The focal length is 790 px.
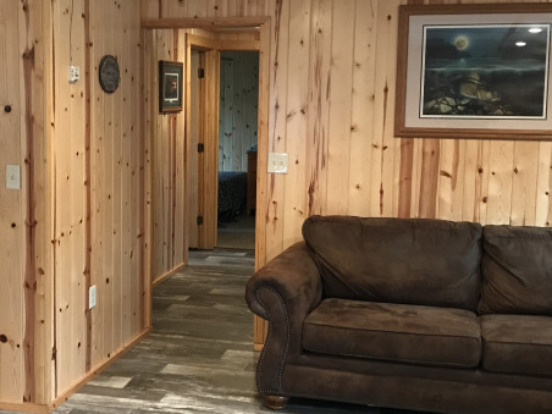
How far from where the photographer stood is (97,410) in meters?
3.91

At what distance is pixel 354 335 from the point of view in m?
3.85

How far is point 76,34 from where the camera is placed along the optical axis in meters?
3.95

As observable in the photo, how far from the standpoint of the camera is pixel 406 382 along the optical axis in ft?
12.6

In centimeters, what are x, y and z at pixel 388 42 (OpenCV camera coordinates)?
(65, -95, 459)

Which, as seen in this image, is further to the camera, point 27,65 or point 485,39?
point 485,39

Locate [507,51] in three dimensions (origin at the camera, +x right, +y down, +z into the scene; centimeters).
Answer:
(128, -86, 446)

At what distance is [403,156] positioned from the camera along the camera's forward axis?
183 inches

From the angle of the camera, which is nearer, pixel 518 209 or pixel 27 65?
pixel 27 65

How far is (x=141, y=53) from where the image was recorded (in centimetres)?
490

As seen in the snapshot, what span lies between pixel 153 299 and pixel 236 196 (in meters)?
3.78

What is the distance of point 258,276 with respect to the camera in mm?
3948

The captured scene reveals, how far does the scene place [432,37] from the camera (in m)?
4.52

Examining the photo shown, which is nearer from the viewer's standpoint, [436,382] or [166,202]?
[436,382]

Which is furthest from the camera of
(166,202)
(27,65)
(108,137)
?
(166,202)

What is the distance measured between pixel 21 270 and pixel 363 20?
7.78 feet

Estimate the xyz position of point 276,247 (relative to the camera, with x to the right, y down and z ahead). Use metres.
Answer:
(0.00, 0.25, 4.86)

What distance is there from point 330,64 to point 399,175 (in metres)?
0.77

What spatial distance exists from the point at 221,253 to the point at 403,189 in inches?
136

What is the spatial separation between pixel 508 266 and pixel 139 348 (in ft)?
7.36

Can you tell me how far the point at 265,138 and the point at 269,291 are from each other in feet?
3.98

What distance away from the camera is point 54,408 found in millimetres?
3902

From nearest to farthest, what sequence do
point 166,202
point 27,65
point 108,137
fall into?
point 27,65
point 108,137
point 166,202
